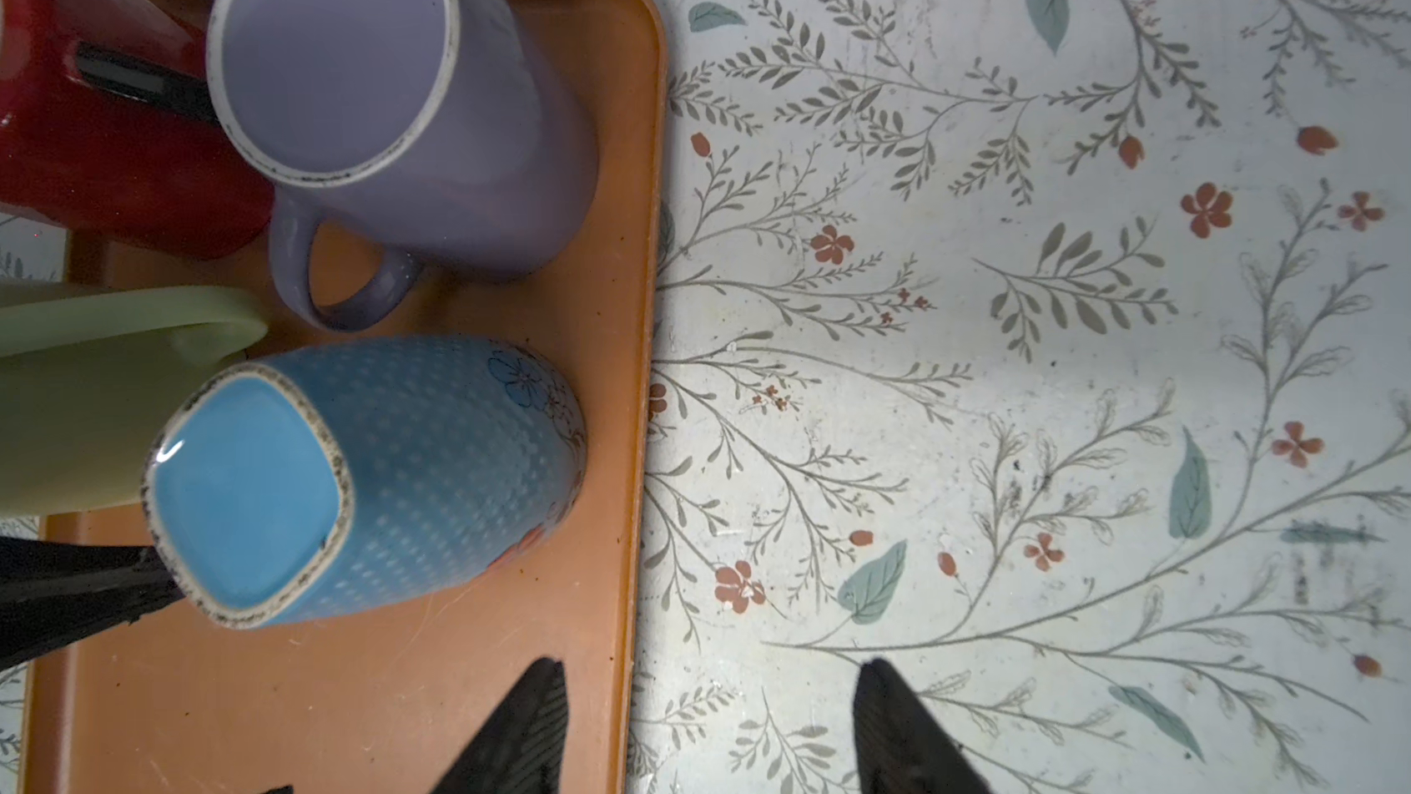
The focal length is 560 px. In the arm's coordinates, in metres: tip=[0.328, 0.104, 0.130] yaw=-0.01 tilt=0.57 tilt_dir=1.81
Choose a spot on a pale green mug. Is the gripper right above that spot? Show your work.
Pale green mug: pixel (70, 369)
Spot straight below the gripper: (756, 538)
Offset right in the image ≈ -0.222 m
Offset up in the image ≈ 0.058 m
Image right, in the arm's axes = (cos(yaw), sin(yaw)) = (cos(-0.01), sin(-0.01)) = (1.000, -0.010)
Image up, in the arm's axes = (-sin(yaw), cos(yaw)) = (0.010, 1.000)
Move = offset right × image right + offset up × image up = -0.222 × (1.000, -0.010) + 0.058 × (0.010, 1.000) = (-0.221, 0.060) m
Target = tip + move = (0.328, 0.104) + (-0.221, 0.060) = (0.107, 0.164) m
Length of the move = √((-0.221)² + 0.060²) = 0.229 m
Lined up (within 0.02 m)? 0.229 ≥ 0.02, so no
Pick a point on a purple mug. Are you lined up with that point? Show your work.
Purple mug: pixel (410, 122)
Spot straight below the gripper: (756, 538)
Offset right in the image ≈ -0.080 m
Offset up in the image ≈ 0.113 m
Image right, in the arm's axes = (cos(yaw), sin(yaw)) = (cos(-0.01), sin(-0.01)) = (1.000, -0.010)
Image up, in the arm's axes = (-sin(yaw), cos(yaw)) = (0.010, 1.000)
Move = offset right × image right + offset up × image up = -0.080 × (1.000, -0.010) + 0.113 × (0.010, 1.000) = (-0.079, 0.114) m
Target = tip + move = (0.328, 0.104) + (-0.079, 0.114) = (0.249, 0.218) m
Length of the move = √((-0.079)² + 0.114²) = 0.139 m
Lined up (within 0.02 m)? 0.139 ≥ 0.02, so no
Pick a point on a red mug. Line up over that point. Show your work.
Red mug: pixel (87, 160)
Spot straight below the gripper: (756, 538)
Offset right in the image ≈ -0.214 m
Offset up in the image ≈ 0.122 m
Image right, in the arm's axes = (cos(yaw), sin(yaw)) = (cos(-0.01), sin(-0.01)) = (1.000, -0.010)
Image up, in the arm's axes = (-sin(yaw), cos(yaw)) = (0.010, 1.000)
Move = offset right × image right + offset up × image up = -0.214 × (1.000, -0.010) + 0.122 × (0.010, 1.000) = (-0.213, 0.124) m
Target = tip + move = (0.328, 0.104) + (-0.213, 0.124) = (0.115, 0.228) m
Length of the move = √((-0.213)² + 0.124²) = 0.246 m
Lined up already (within 0.02 m)? 0.246 ≥ 0.02, so no
